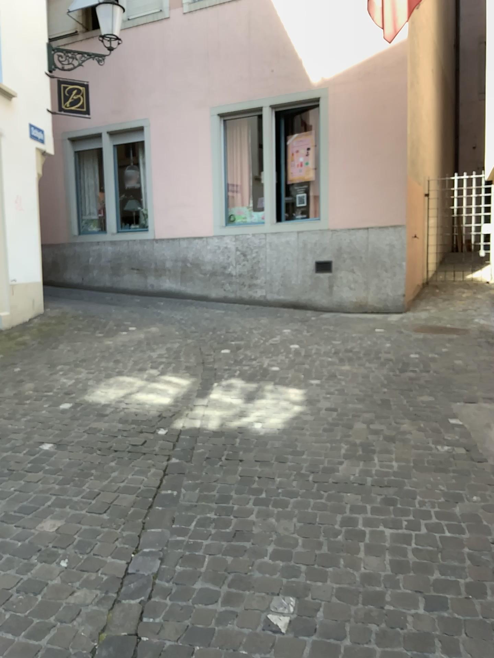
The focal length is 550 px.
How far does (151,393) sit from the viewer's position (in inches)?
179

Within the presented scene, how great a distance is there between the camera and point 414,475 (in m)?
2.96

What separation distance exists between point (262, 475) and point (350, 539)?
0.76 m

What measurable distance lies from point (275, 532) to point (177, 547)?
1.44 feet

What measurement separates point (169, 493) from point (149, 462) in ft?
1.36

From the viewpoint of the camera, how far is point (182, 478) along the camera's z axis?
10.0 ft

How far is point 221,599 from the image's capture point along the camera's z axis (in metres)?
2.07

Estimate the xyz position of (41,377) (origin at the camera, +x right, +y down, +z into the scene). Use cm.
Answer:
(-185, 45, 495)

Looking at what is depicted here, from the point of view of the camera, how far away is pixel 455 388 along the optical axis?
14.7 feet

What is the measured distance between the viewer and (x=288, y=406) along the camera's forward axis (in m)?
4.17

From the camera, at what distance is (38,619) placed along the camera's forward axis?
6.53 ft

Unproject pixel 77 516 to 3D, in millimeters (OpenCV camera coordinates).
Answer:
(-822, 913, 2660)

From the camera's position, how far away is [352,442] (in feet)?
11.3

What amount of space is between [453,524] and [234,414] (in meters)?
1.89

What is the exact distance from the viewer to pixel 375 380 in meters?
4.71

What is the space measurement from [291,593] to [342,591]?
0.19m

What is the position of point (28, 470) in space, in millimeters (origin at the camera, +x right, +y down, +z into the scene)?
(-1249, 815, 3143)

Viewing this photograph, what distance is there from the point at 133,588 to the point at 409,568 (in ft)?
3.56
